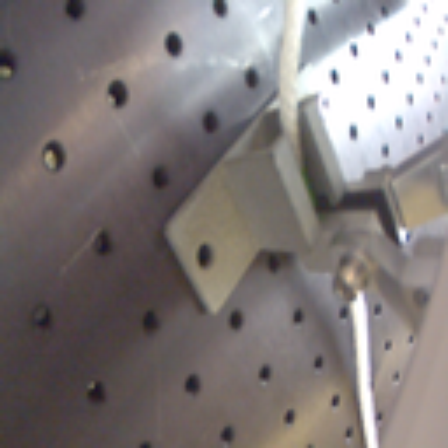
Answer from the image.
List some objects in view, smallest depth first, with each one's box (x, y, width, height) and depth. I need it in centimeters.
1. white rod: [280, 0, 24, 164], 11.5 cm
2. gray metal bracket: [168, 108, 150, 204], 12.2 cm

